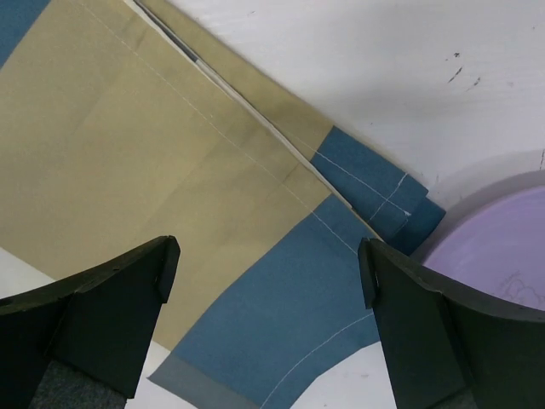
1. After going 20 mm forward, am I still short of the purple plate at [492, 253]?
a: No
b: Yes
b: Yes
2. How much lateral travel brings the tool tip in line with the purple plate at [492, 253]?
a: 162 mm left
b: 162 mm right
b: 162 mm right
